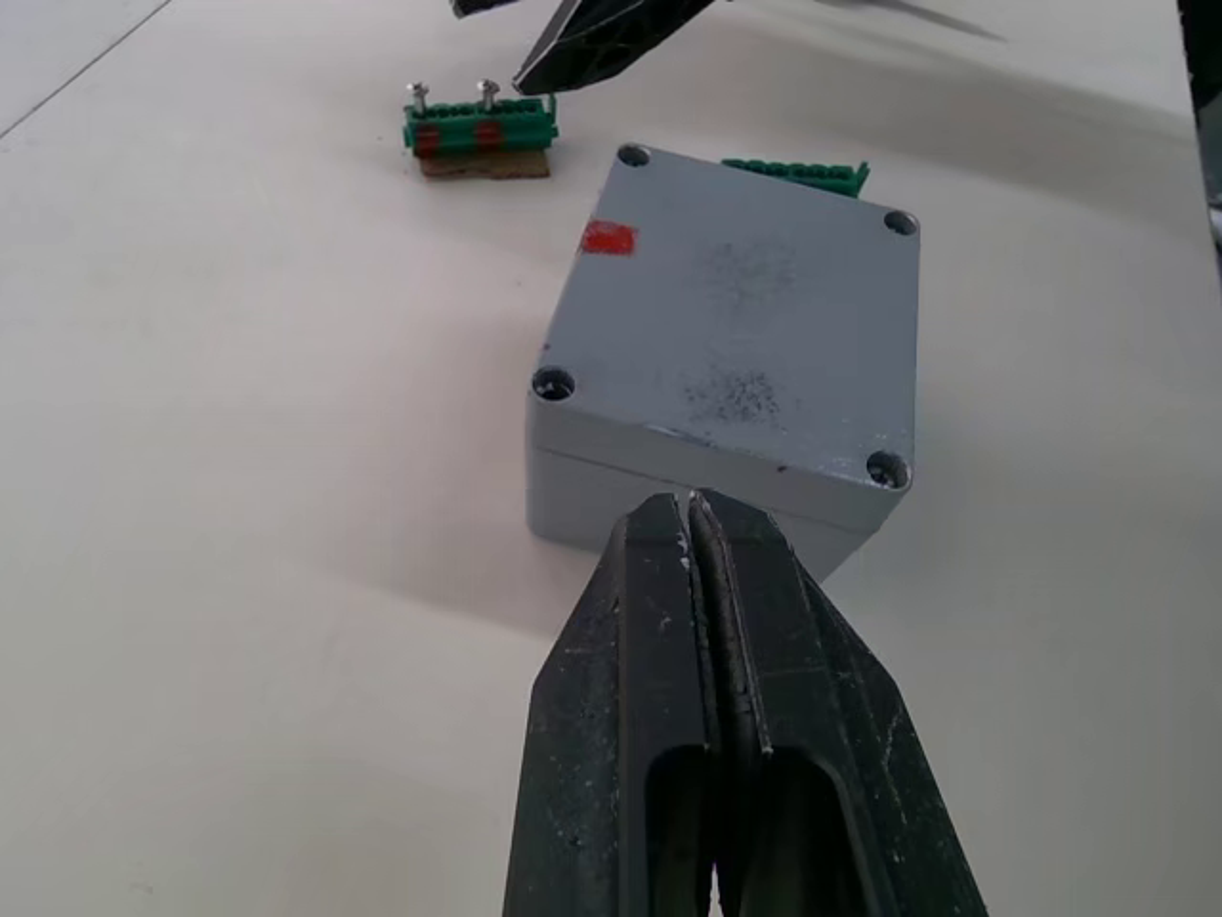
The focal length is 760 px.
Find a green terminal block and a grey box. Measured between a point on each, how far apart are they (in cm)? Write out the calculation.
Green terminal block: at (506, 125), depth ≈ 21.7 cm
Grey box: at (732, 344), depth ≈ 13.1 cm
Difference in the image plane ≈ 9.2 cm
Depth difference = 21.7 − 13.1 = 8.6 cm
Straight-line distance = √(difference in the image plane² + depth difference²) = √(9.2² + 8.6²) = 12.6 cm
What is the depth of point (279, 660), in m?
0.140
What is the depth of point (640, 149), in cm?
15.7
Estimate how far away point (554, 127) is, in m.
0.219
